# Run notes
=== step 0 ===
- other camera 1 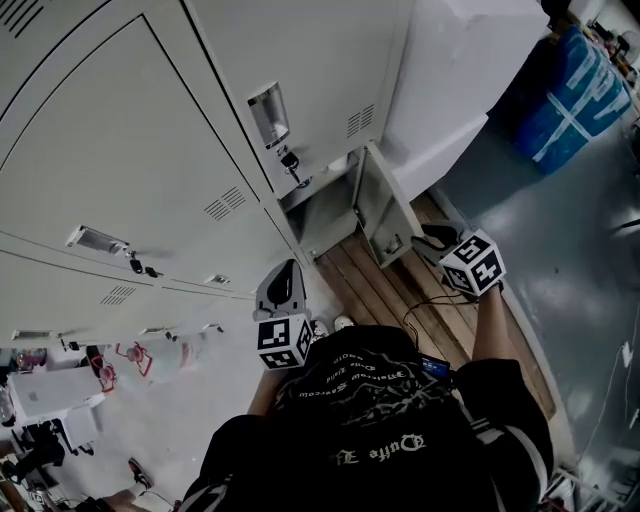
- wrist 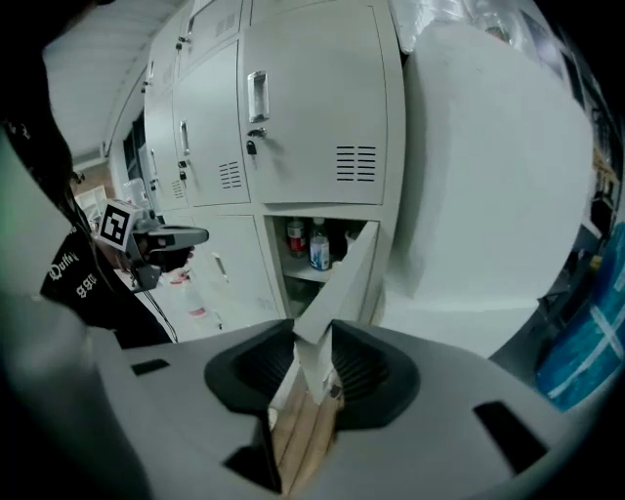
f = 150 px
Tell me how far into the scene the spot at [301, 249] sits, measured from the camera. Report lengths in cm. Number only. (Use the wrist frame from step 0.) 53.2
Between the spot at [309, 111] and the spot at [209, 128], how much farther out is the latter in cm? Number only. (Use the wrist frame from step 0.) 6.4
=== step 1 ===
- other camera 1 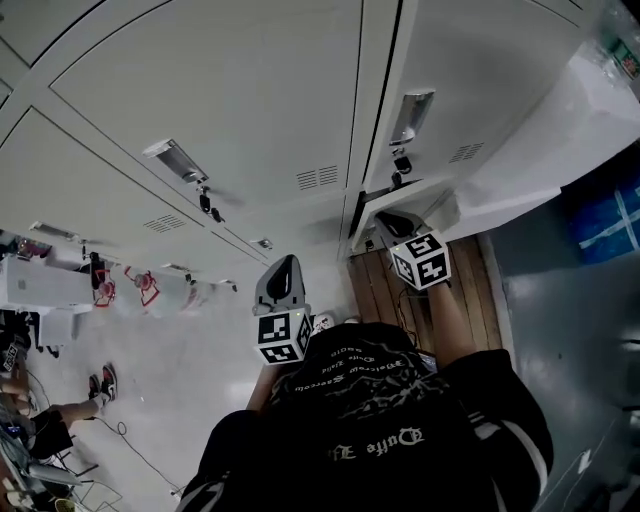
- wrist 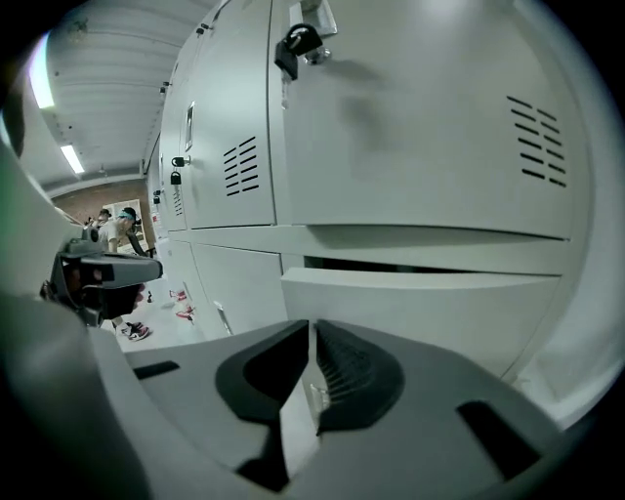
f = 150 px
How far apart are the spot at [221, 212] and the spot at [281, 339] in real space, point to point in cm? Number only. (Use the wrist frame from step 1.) 19.9
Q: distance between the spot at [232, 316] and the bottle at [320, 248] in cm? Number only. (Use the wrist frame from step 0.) 66.7
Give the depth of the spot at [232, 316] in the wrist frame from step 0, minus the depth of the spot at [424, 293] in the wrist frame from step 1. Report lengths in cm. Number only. 63.4
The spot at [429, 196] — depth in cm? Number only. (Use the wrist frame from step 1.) 7.4
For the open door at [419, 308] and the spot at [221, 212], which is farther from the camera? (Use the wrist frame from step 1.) spot at [221, 212]
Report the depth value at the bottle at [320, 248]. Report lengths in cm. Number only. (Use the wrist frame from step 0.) 44.0
